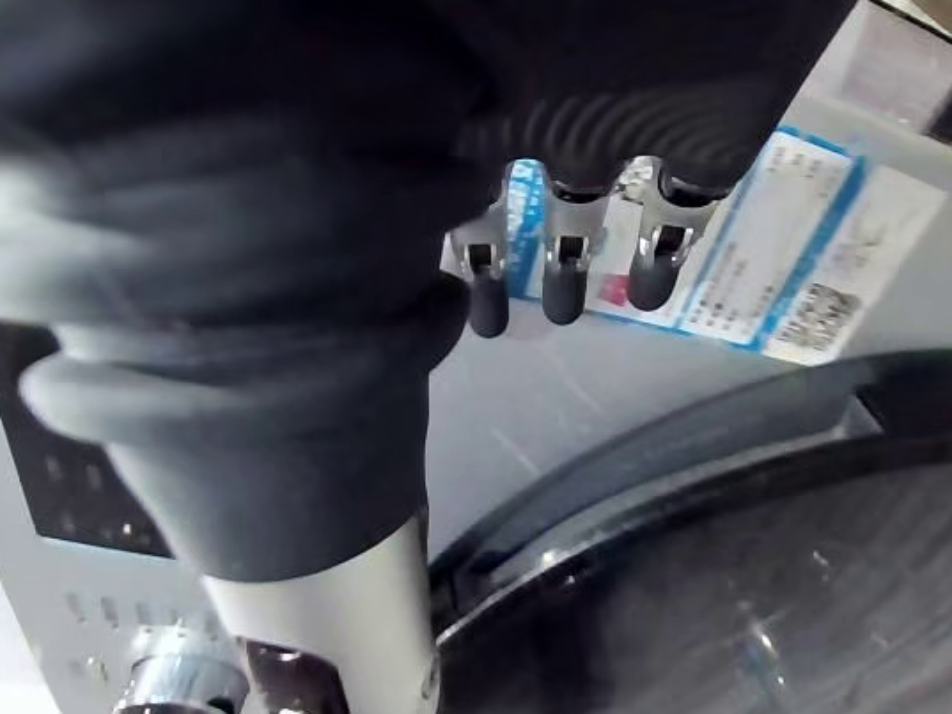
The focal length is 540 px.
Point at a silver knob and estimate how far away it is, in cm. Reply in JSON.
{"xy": [169, 702], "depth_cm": 22.0}
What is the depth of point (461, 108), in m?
0.048
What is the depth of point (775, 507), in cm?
19.3
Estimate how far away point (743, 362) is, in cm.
17.7
